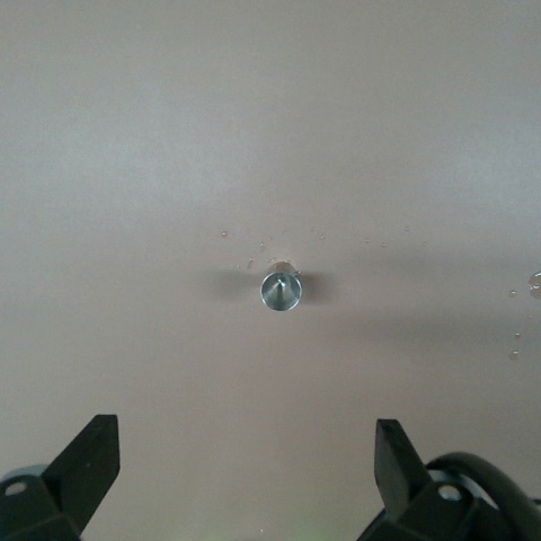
Describe the move, relative to the hand, that would put the fingertips at the metal cone-shaped measuring cup at (283,284). Measure in inches. Digits only. Positive means right and down and forward.
0.8, -0.4, 17.2
